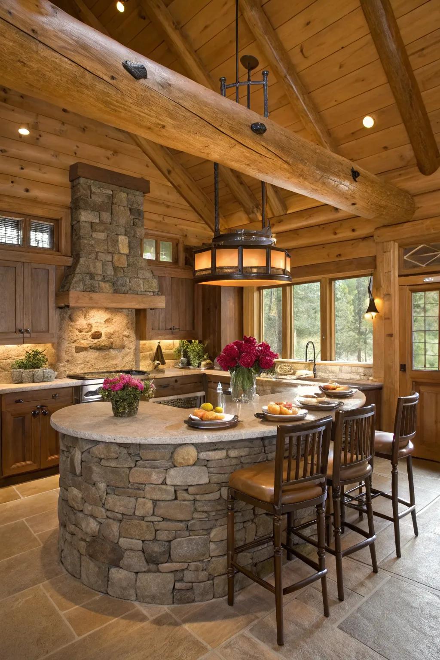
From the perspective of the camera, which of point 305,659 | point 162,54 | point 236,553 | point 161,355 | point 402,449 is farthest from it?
point 161,355

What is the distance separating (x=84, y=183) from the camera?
5.52 meters

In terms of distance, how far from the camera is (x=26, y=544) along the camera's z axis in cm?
321

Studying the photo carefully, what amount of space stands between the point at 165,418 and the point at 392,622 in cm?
177

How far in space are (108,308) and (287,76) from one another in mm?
3706

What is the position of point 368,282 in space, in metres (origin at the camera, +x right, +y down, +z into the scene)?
(2.09, -0.67, 5.87)

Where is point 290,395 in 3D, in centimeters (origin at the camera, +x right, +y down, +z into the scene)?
(65, 60, 381)

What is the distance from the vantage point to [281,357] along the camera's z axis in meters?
6.93

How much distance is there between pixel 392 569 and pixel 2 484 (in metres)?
3.86

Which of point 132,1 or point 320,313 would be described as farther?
point 320,313

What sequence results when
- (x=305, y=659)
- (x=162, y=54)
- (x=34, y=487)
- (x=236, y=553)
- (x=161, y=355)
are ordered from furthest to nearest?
(x=161, y=355) > (x=162, y=54) > (x=34, y=487) > (x=236, y=553) > (x=305, y=659)

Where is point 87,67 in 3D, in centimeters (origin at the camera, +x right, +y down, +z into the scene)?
(-74, -146, 232)

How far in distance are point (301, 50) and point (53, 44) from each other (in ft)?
11.0

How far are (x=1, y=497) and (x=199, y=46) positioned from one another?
220 inches

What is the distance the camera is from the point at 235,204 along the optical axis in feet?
23.4

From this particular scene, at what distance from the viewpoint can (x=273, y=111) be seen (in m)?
5.42

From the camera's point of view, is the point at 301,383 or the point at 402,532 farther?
the point at 301,383

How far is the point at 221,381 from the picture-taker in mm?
6465

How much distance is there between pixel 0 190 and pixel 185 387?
3.63m

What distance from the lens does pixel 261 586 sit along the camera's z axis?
8.39 feet

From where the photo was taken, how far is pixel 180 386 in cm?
639

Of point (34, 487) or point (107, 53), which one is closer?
point (107, 53)

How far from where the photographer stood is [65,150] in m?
5.66
